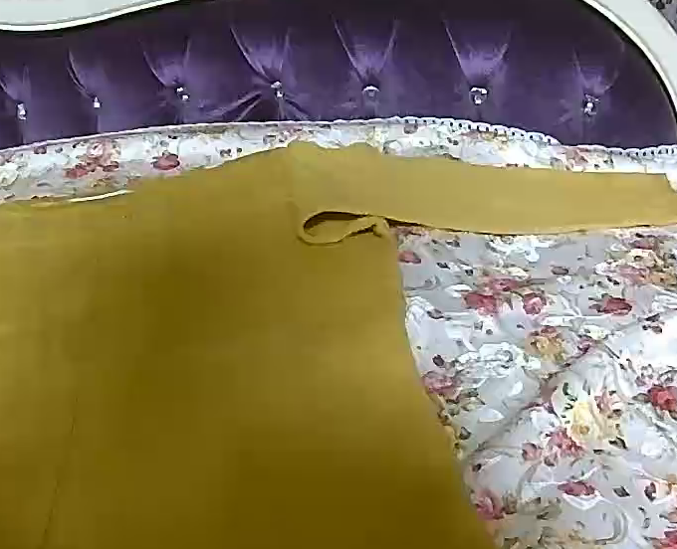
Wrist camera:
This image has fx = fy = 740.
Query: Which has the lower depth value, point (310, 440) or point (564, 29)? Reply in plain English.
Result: Point (310, 440) is closest.
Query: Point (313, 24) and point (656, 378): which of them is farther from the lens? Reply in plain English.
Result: I'd go with point (313, 24).
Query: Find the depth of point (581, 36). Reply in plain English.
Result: 618 mm.
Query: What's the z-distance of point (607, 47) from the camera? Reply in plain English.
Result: Maybe 620 mm.
